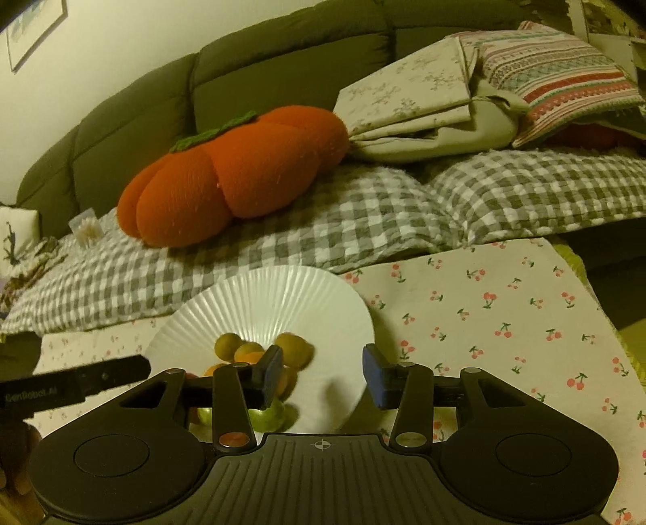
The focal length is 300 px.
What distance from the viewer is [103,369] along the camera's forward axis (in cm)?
15.0

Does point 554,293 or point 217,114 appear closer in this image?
point 554,293

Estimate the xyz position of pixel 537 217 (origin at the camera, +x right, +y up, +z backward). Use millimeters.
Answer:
(245, 72, -278)

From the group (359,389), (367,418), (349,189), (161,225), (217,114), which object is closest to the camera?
(359,389)

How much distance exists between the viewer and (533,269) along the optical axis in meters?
0.236

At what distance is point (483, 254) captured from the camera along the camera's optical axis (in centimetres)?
26.5

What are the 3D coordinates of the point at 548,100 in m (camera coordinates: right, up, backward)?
(0.328, 0.263, -0.289)

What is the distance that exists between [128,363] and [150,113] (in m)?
0.901

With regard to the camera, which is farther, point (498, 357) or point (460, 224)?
point (460, 224)

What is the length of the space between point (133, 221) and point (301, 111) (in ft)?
0.902

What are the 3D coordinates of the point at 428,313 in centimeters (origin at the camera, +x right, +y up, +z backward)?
(9.1, -3.0, -25.3)

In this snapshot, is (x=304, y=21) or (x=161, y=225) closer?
(x=161, y=225)

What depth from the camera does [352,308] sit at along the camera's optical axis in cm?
23.1

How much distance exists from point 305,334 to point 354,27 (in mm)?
776

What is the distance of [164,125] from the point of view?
72.7 centimetres

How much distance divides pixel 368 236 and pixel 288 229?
3.69 inches

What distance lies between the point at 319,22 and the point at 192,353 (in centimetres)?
82.5

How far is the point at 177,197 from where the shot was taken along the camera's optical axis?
0.301 m

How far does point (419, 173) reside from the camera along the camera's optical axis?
48.0 cm

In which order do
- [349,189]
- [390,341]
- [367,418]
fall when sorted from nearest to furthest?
[367,418] < [390,341] < [349,189]

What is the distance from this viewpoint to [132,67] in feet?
2.461

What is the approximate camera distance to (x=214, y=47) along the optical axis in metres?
0.683

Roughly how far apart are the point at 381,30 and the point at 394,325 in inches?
30.04
